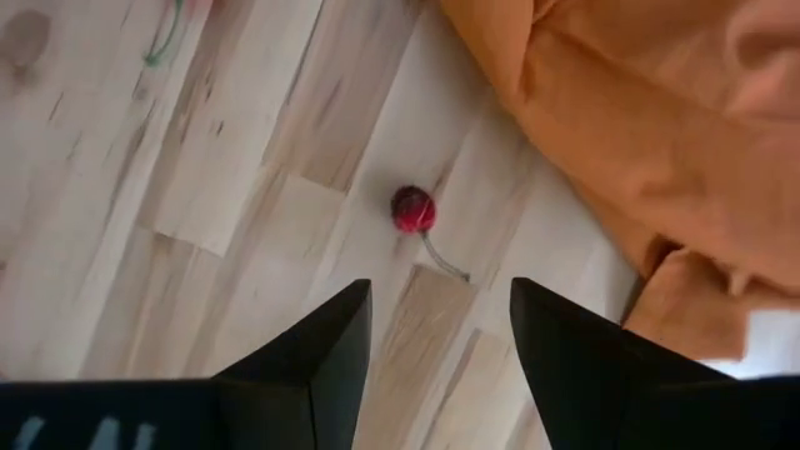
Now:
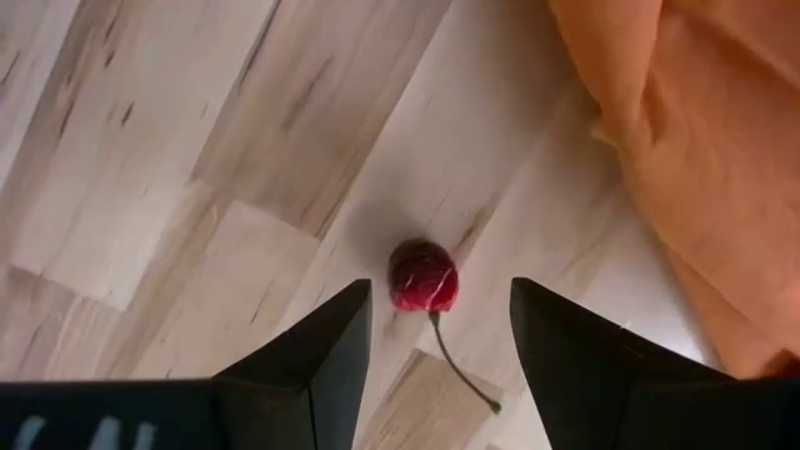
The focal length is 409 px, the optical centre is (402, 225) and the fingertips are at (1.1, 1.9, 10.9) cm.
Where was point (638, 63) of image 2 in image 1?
[515, 58]
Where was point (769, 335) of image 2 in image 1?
[646, 225]
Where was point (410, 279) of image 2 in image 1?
[405, 209]
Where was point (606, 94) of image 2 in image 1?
[496, 78]
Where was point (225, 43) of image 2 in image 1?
[276, 77]
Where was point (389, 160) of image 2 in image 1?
[384, 138]
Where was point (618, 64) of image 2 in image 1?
[501, 59]
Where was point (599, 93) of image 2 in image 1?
[492, 78]
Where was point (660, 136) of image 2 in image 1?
[531, 100]
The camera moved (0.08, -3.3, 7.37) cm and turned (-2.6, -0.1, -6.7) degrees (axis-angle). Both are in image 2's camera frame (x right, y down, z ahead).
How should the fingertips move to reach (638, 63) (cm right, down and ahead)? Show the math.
Same point in image 1: (515, 58)
Lens distortion: small
With the camera's turn undone = (515, 58) rotated by (2.6, 0.1, 6.7) degrees = (538, 51)
Shift in x = 538 - 638 = -100 px
Pixels from centre = 538 - 402 = 136 px
Depth = (focal length · move right - pixels from centre · move ahead) / shift = (409 · 0.08 - 136 · 7.37) / (-100) = (32.72 - 1002.32) / (-100) = -969.6 / (-100) = 9.7 cm
Right of the camera = (x - centre x) · depth / focal length = (638 - 402) · 9.7 / 409 = 5.6 cm
Down from the camera = (y - centre y) · depth / focal length = (63 - 225) · 9.7 / 409 = -3.8 cm
From the fingertips = (right, down, depth) - fingertips = (5.6, -3.8, 9.7) - (1.1, 1.9, 10.9) = (4.5, -5.7, -1.2) cm
Between the fingers? no
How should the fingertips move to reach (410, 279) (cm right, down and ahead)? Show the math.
Same point in image 1: (405, 209)
Lens distortion: small
With the camera's turn undone = (405, 209) rotated by (2.6, 0.1, 6.7) degrees = (409, 191)
Shift in y = 191 - 279 = -88 px
Pixels from centre = 191 - 225 = -34 px
Depth = (focal length · move down - pixels from centre · move ahead) / shift = (409 · (-3.3) - (-34) · 7.37) / (-88) = (-1349.7 - (-250.58)) / (-88) = -1099.12 / (-88) = 12.5 cm
Right of the camera = (x - centre x) · depth / focal length = (410 - 402) · 12.5 / 409 = 0.2 cm
Down from the camera = (y - centre y) · depth / focal length = (279 - 225) · 12.5 / 409 = 1.7 cm
From the fingertips = (right, down, depth) - fingertips = (0.2, 1.7, 12.5) - (1.1, 1.9, 10.9) = (-0.9, -0.2, 1.6) cm
Between the fingers? no
